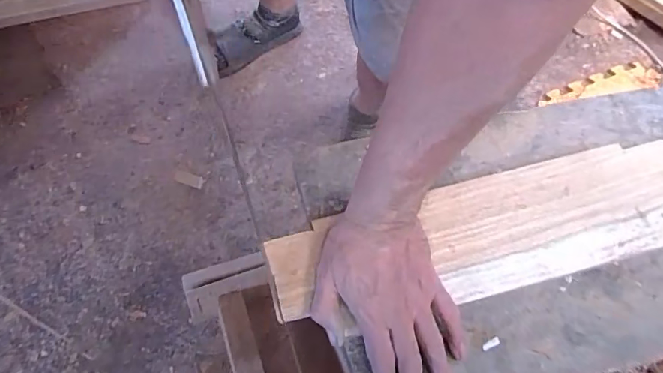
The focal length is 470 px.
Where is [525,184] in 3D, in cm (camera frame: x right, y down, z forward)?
(19.5, -0.3, 47.6)

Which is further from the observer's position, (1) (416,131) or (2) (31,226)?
(2) (31,226)

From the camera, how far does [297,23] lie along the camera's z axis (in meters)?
1.057

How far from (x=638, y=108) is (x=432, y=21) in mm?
411

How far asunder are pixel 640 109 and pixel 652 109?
0.013 metres

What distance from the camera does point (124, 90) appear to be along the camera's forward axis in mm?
997

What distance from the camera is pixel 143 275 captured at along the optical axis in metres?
0.840

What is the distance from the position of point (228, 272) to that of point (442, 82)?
534 millimetres

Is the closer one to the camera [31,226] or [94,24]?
[31,226]

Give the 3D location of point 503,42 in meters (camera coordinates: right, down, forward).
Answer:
(0.086, -0.072, 0.231)

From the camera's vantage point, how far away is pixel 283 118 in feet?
3.260

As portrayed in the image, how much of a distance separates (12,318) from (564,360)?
847 millimetres

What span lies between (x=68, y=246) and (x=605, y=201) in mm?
861

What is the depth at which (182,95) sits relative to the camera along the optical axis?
3.255ft

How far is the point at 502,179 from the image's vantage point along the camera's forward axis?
47.8 cm

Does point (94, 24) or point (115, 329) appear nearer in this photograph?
point (115, 329)

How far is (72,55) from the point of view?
40.17 inches

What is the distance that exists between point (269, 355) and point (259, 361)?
0.020 metres

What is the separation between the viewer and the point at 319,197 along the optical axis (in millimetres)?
493

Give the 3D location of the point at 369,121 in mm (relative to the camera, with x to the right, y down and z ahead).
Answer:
(72, -124, 885)

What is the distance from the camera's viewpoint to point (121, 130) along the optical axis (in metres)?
0.960

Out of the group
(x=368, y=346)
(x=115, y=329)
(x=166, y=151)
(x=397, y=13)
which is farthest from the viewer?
(x=166, y=151)

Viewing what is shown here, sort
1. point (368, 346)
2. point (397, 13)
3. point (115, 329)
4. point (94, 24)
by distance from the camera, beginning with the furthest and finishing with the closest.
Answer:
1. point (94, 24)
2. point (115, 329)
3. point (397, 13)
4. point (368, 346)
